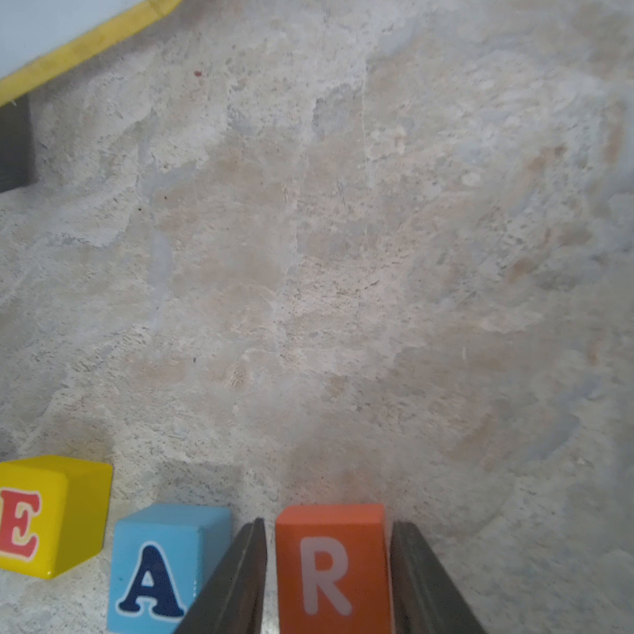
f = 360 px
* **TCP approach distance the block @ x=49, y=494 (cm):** 2
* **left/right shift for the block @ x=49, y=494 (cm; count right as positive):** -9
